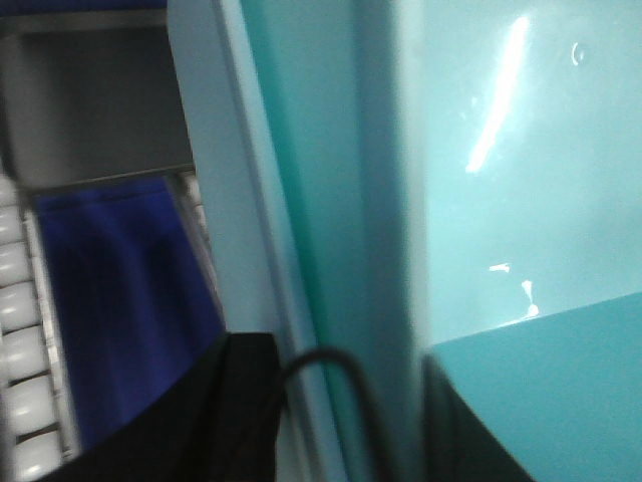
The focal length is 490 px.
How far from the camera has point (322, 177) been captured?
0.099m

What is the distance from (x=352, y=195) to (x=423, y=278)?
0.066ft

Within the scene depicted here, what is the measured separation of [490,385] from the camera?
189mm

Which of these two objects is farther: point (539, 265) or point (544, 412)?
point (539, 265)

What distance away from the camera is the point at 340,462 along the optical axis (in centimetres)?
10.0

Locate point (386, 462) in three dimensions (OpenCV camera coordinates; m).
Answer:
(0.014, 0.044, 0.091)

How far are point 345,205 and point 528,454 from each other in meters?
0.118

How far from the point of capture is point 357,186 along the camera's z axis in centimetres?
8.9

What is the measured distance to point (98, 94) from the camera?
1.629ft

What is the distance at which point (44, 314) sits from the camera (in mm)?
360

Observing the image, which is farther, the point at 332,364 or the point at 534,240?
the point at 534,240

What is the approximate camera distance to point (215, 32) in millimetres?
123

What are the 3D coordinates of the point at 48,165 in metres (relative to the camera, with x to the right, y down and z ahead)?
(-0.233, -0.048, 0.446)

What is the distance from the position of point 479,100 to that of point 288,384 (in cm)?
13.5

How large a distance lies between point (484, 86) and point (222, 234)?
11.1 cm

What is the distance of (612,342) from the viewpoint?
217mm

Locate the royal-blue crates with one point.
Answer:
(121, 292)
